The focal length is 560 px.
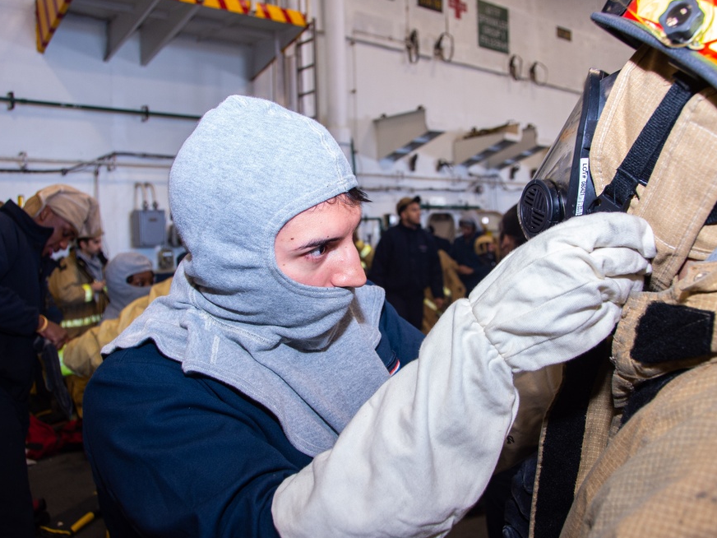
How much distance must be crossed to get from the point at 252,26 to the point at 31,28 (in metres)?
1.93

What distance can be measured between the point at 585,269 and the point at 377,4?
7255mm

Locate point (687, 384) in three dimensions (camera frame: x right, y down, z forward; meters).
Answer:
(0.39, 0.14, 0.65)

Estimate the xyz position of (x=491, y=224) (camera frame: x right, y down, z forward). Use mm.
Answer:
(1879, -622, 7889)

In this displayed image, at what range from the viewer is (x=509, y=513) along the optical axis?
42.6 inches

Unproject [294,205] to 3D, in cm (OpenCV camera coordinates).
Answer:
(-11, -11, 101)

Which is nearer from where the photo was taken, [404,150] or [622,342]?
[622,342]

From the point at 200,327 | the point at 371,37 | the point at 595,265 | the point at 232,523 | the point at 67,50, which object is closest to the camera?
the point at 595,265

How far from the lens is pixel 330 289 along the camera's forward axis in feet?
3.58

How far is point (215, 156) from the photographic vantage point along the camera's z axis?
3.35ft

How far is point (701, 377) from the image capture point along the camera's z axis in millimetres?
641

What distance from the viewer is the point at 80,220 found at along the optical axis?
3.59 metres

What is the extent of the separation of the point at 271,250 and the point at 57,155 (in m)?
5.01

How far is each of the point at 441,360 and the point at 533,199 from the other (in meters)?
0.36

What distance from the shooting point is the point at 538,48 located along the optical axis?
9.02 m

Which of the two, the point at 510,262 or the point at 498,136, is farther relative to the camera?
the point at 498,136

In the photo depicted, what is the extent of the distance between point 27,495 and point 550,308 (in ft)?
9.06

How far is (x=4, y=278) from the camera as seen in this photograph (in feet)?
9.53

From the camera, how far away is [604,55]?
999 centimetres

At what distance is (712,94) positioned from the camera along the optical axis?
27.3 inches

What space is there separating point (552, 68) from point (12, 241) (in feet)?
28.3

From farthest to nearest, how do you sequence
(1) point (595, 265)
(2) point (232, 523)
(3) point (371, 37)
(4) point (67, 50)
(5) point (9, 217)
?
(3) point (371, 37), (4) point (67, 50), (5) point (9, 217), (2) point (232, 523), (1) point (595, 265)

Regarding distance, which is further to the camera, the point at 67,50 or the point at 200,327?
the point at 67,50
